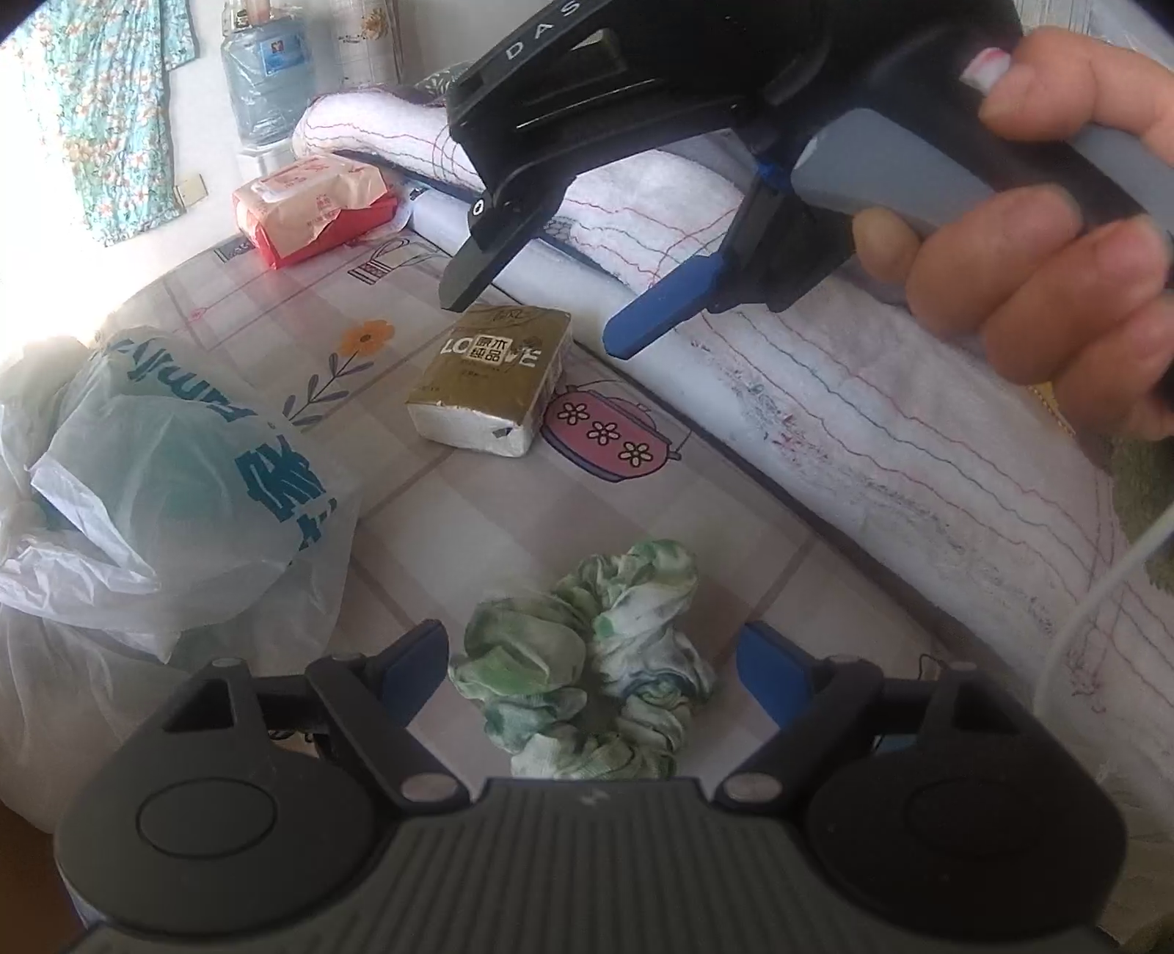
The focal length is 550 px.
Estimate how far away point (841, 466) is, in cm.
20.1
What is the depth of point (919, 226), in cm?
10.0
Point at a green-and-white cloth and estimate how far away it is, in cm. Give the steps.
Pixel: (585, 680)
Opposite edges: (460, 692), (697, 652)
Span in pixels = sqrt((697 - 460)^2 + (692 - 652)^2) = 240 px
Actual span ≈ 7.0 cm
Distance = focal length * actual span / span in pixels = 550 * 7.0 / 240 = 16.0 cm
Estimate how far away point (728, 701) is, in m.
0.166
